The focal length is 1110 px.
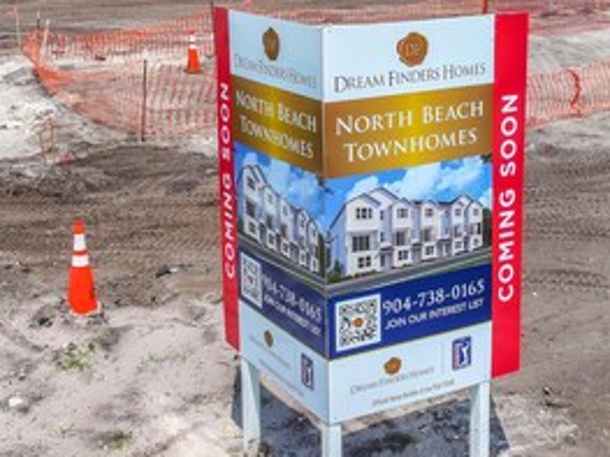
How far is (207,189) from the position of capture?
14444 millimetres

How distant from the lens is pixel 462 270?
6624mm

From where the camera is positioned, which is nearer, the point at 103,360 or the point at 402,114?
the point at 402,114

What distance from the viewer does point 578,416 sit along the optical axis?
8.34m

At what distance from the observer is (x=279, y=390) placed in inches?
291

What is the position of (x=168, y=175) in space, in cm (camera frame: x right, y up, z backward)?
(-185, 73, -1513)

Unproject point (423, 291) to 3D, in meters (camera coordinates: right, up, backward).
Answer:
(0.70, -0.37, -6.52)

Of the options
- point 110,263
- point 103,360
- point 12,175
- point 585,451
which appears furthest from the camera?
point 12,175

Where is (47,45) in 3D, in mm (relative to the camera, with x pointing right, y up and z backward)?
(-5899, 4222, -25668)

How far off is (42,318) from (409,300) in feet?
16.0

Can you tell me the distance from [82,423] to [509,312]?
11.0 feet

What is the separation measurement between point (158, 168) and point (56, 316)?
5.34m

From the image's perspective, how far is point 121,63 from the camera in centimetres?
2344

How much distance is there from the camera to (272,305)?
6878 mm

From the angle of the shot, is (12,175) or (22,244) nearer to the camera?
(22,244)

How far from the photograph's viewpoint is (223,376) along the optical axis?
904 cm

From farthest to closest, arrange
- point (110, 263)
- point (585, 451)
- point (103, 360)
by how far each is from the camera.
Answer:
point (110, 263) → point (103, 360) → point (585, 451)

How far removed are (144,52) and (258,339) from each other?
18277mm

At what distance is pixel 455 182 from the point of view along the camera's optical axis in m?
6.39

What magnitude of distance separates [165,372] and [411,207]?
3601 millimetres

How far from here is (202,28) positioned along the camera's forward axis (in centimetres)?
2842

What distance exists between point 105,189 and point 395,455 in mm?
7800
